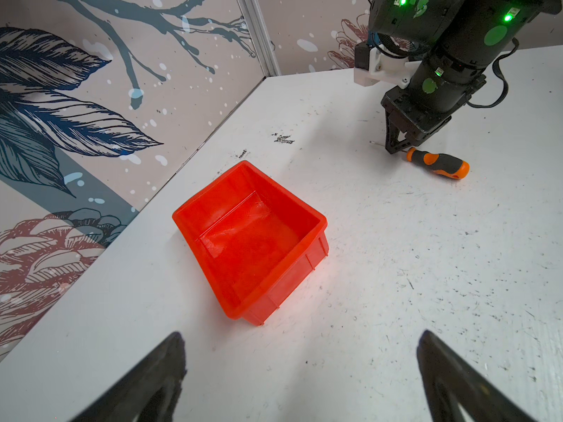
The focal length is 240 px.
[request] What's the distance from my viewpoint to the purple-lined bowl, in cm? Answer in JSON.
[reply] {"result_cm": null}
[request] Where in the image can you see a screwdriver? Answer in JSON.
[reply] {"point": [437, 165]}
